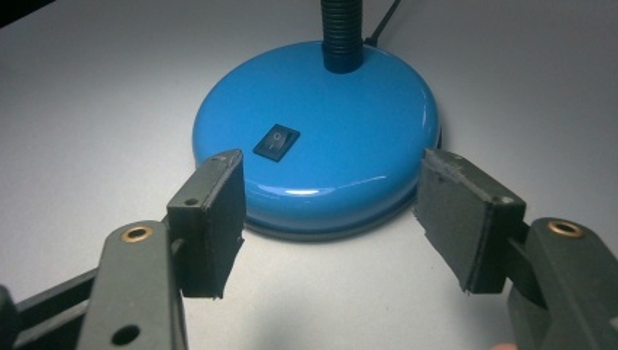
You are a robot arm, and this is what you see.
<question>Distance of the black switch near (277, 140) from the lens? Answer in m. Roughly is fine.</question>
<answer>0.16 metres</answer>
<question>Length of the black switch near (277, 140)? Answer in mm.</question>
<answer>20 millimetres</answer>
